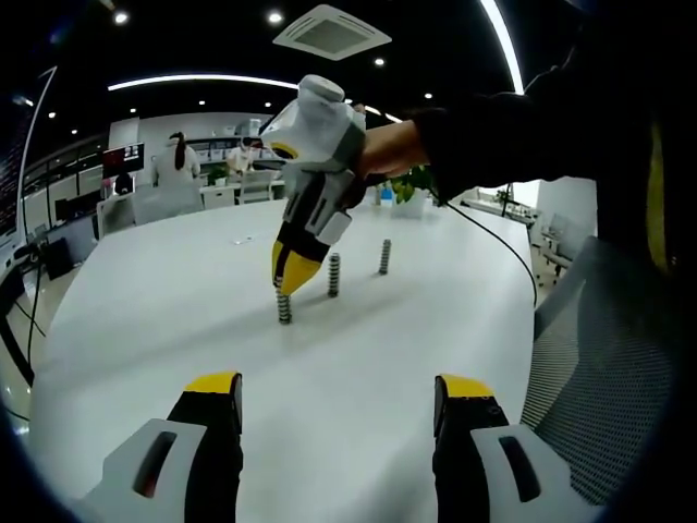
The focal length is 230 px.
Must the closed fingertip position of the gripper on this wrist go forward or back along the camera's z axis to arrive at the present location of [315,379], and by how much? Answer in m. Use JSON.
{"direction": "forward", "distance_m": 0.066}

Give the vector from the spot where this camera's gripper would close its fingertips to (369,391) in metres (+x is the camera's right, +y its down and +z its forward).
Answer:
(0.019, 0.042, 0.056)

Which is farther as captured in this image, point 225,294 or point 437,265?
point 437,265

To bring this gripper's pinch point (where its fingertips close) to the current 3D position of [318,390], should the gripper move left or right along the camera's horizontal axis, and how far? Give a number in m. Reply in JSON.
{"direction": "left", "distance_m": 0.024}

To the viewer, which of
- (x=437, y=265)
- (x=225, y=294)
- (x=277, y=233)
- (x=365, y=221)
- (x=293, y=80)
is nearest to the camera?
(x=225, y=294)

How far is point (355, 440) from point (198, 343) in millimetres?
181

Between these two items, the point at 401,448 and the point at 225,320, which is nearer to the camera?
the point at 401,448

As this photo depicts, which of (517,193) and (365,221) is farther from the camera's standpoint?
(517,193)

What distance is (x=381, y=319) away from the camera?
0.881 ft

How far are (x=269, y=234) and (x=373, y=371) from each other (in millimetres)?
469

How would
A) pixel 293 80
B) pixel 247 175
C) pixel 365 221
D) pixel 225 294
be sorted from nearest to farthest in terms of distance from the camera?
1. pixel 225 294
2. pixel 365 221
3. pixel 247 175
4. pixel 293 80

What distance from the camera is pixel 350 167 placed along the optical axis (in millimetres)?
187

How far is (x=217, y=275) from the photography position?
1.136 ft

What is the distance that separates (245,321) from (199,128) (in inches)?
230.15

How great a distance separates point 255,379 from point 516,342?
0.299 meters

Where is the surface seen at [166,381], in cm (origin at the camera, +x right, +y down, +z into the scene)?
(-16.1, 10.1, 14.5)

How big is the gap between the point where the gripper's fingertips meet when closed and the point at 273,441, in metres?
0.079

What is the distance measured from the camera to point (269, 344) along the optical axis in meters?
0.216

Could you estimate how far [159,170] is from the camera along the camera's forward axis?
155.3cm

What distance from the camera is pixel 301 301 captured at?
295mm

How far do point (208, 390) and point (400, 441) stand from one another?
0.131 meters

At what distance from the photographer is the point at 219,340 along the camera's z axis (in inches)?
8.29

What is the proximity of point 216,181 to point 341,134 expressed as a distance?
11.672ft

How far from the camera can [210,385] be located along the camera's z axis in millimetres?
84

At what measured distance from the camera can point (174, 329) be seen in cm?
21.1

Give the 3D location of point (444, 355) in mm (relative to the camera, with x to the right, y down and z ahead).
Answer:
(105, 88, 211)

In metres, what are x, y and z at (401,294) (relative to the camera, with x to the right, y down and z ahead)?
(0.084, 0.035, 0.326)
